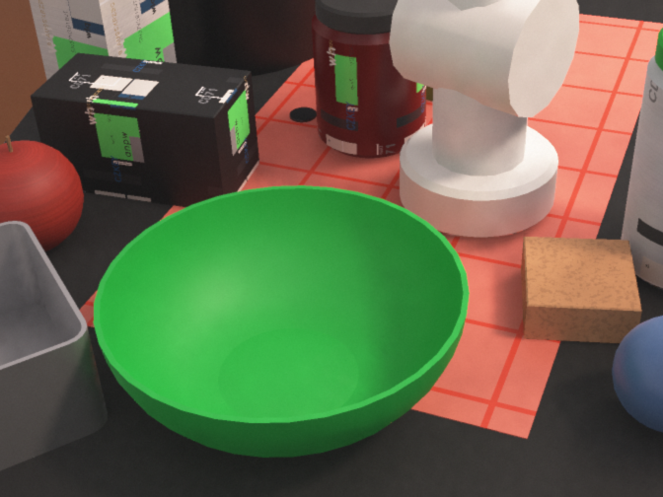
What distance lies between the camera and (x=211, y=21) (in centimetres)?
81.4

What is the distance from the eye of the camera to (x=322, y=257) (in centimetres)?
60.4

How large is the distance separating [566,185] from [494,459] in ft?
0.814

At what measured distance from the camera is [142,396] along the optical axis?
18.61 inches

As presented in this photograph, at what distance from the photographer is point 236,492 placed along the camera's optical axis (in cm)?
50.2

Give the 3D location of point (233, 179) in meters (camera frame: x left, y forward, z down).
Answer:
(0.065, 0.694, -0.045)

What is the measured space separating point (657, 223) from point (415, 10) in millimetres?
181

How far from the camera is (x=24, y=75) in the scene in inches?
109.96

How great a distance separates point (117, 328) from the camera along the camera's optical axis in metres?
0.536

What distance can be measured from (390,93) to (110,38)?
0.206 meters

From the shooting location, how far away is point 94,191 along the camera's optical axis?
0.714 meters

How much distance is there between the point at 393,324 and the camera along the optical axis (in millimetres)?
573

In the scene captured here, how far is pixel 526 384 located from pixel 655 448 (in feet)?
0.236

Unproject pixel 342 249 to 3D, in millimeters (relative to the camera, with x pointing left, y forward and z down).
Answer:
(-6, 601, 1)

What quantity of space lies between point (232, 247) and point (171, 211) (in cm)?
10.8

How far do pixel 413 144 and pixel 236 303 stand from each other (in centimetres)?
16.9

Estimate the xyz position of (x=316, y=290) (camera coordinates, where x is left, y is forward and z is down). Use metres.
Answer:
(0.009, 0.601, 0.024)

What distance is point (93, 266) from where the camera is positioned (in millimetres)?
650
